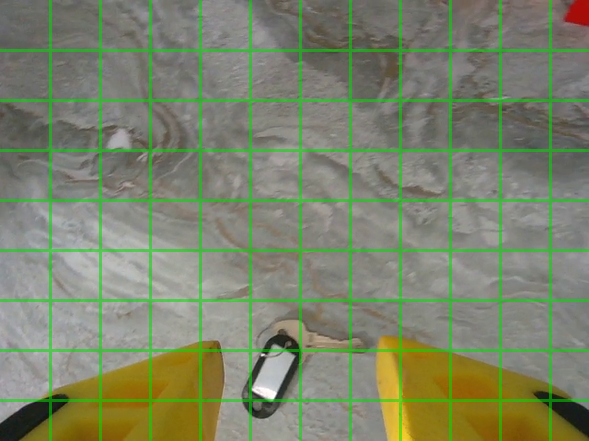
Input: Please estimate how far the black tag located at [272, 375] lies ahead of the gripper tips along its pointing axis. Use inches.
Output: About 3.0 inches.
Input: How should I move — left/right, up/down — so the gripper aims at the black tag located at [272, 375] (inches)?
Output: 0.5 inches to the left and 3.7 inches down.
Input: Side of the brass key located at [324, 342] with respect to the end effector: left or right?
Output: Right.
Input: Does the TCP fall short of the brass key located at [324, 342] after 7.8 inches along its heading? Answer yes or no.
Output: No.
